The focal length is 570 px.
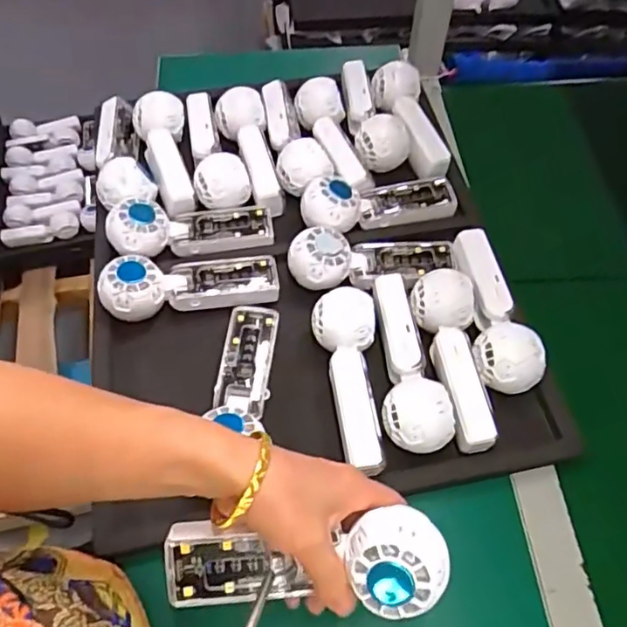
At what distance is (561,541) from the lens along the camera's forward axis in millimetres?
493

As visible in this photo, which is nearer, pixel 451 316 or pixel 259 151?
pixel 451 316

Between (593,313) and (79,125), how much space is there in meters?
1.453

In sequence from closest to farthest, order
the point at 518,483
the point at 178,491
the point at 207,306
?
1. the point at 178,491
2. the point at 518,483
3. the point at 207,306

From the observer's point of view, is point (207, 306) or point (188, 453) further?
point (207, 306)

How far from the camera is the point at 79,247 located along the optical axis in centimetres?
140.6

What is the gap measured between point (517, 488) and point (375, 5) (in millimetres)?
1319

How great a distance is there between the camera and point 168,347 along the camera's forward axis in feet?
1.852

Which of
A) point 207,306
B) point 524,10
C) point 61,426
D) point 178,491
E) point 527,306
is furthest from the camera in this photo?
point 524,10

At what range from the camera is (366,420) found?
1.630 feet

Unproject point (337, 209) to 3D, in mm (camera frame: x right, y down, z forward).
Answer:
(25, -110, 604)

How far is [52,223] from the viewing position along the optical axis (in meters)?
1.391

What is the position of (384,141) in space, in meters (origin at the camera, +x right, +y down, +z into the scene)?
(0.081, -0.195, 0.654)

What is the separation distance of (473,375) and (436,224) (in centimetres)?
20.5

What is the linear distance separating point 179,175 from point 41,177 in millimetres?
934

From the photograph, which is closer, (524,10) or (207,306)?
(207,306)

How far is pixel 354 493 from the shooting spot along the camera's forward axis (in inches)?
14.25

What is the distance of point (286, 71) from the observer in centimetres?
86.5

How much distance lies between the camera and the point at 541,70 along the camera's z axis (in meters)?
0.847

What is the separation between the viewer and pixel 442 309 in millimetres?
540

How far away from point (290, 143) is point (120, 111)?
228mm

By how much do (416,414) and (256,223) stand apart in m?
0.278

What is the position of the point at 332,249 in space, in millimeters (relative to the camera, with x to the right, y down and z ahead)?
(19, -64, 570)
